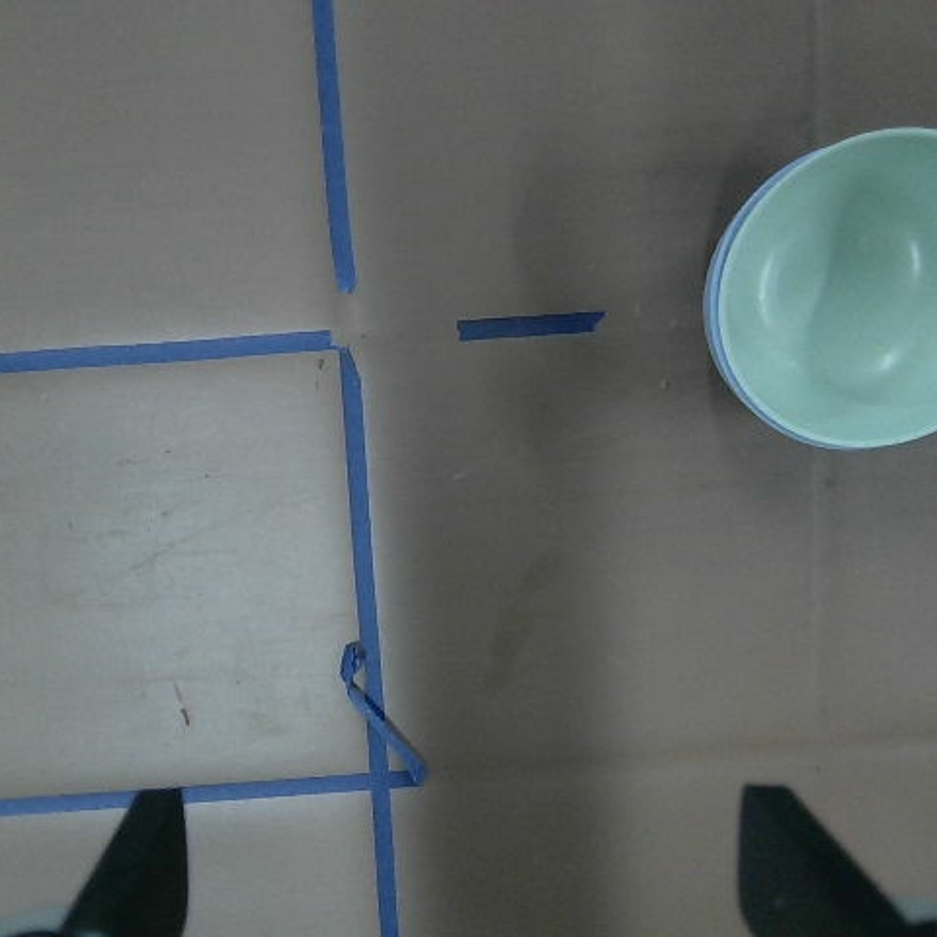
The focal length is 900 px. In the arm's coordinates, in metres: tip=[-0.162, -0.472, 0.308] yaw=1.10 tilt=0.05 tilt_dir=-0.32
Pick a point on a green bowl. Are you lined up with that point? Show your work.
Green bowl: pixel (861, 284)
Where the gripper would land: (417, 492)
Error right in the image ~ 0.217 m
Error up in the image ~ 0.103 m
Image right, in the arm's axes = (cos(yaw), sin(yaw)) = (cos(1.10), sin(1.10)) = (0.454, 0.891)
Image up, in the arm's axes = (-sin(yaw), cos(yaw)) = (-0.891, 0.454)
Move = error right * image right + error up * image up = 0.217 * (0.454, 0.891) + 0.103 * (-0.891, 0.454) = (0.007, 0.240) m
Goal = tip + move = (-0.162, -0.472) + (0.007, 0.240) = (-0.155, -0.232) m
Length of the move = sqrt(0.007**2 + 0.240**2) = 0.240 m
Lined up (within 0.02 m)? 0.240 >= 0.02, so no
